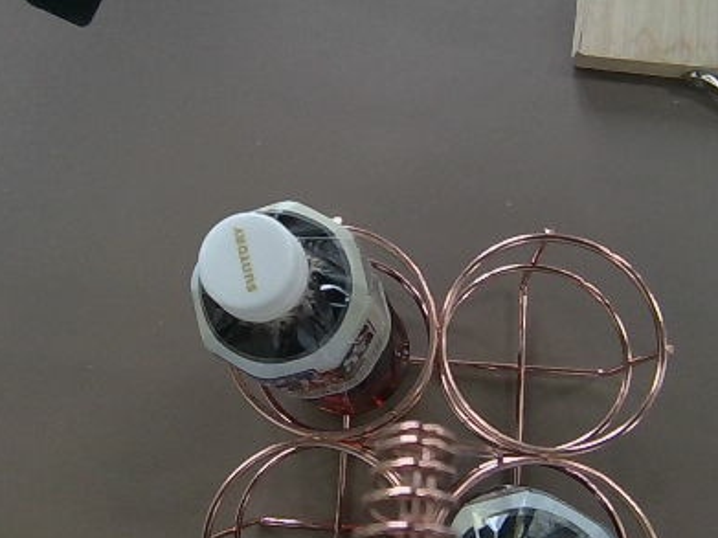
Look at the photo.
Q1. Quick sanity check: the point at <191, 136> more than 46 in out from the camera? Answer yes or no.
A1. no

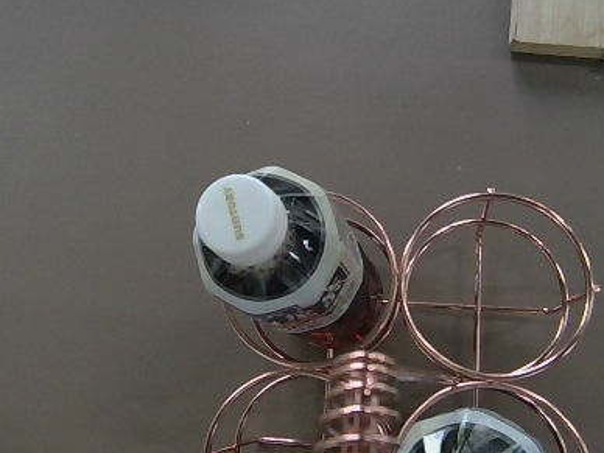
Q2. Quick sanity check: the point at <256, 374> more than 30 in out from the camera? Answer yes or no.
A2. no

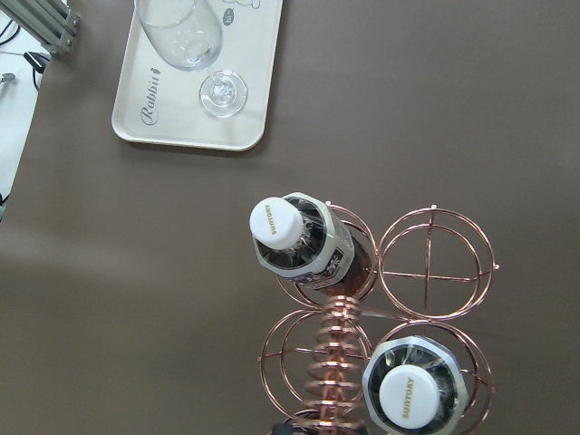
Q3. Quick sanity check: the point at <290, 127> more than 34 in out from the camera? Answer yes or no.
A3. no

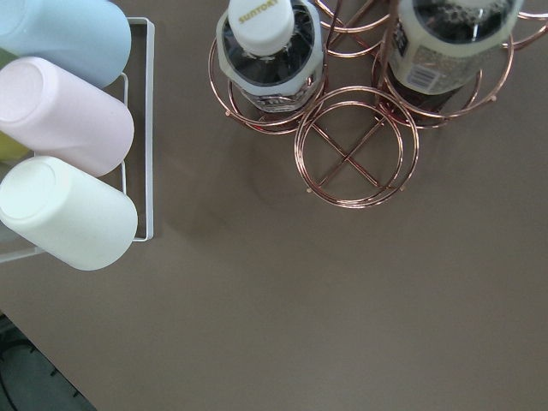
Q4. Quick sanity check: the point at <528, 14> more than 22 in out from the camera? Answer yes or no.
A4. no

